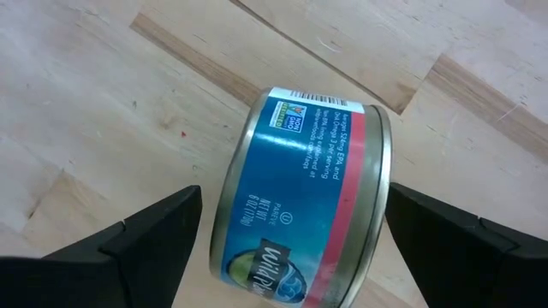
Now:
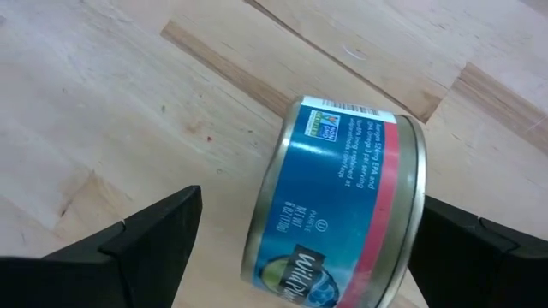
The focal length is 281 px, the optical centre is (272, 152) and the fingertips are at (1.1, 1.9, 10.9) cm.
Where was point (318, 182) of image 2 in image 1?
[282, 174]
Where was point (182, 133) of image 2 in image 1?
[155, 128]
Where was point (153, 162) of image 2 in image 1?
[126, 159]
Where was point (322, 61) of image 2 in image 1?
[297, 53]
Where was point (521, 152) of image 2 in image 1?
[493, 142]
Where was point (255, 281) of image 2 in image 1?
[223, 277]
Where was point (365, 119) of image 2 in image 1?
[332, 109]
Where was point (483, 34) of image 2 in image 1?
[455, 26]
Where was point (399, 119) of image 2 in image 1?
[367, 109]
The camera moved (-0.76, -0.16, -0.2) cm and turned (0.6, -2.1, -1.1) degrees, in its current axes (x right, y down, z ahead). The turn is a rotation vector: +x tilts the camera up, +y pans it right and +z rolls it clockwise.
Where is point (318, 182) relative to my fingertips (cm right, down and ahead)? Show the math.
Match in image 1: (282, 174)
Lens distortion: small
With the camera's turn undone = (282, 174) rotated by (-0.6, 2.1, 1.1) degrees = (292, 177)
Disparity in x = 292 - 318 = -26 px
Pixels from centre = 292 - 272 = 20 px
Depth = (focal length × move right - pixels from centre × move ahead) / disparity = (281 × (-0.76) - 20 × (-0.2)) / (-26) = (-213.56 - (-4)) / (-26) = -209.56 / (-26) = 8.1 cm
Right of the camera = (x - centre x) × depth / focal length = (318 - 272) × 8.1 / 281 = 1.3 cm
Down from the camera = (y - centre y) × depth / focal length = (182 - 152) × 8.1 / 281 = 0.9 cm
Offset = (right, down, depth) - fingertips = (1.3, 0.9, 8.1) - (1.1, 1.9, 10.9) = (0.2, -1.0, -2.8) cm
Between the fingers? no
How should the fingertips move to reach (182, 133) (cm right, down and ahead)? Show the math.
Match in image 1: (155, 128)
Lens distortion: small
With the camera's turn undone = (155, 128) rotated by (-0.6, 2.1, 1.1) degrees = (167, 129)
Disparity in x = 167 - 182 = -15 px
Pixels from centre = 167 - 272 = -105 px
Depth = (focal length × move right - pixels from centre × move ahead) / disparity = (281 × (-0.76) - (-105) × (-0.2)) / (-15) = (-213.56 - 21) / (-15) = -234.56 / (-15) = 15.6 cm
Right of the camera = (x - centre x) × depth / focal length = (182 - 272) × 15.6 / 281 = -5.0 cm
Down from the camera = (y - centre y) × depth / focal length = (133 - 152) × 15.6 / 281 = -1.1 cm
Offset = (right, down, depth) - fingertips = (-5.0, -1.1, 15.6) - (1.1, 1.9, 10.9) = (-6.1, -3.0, 4.7) cm
Between the fingers? no
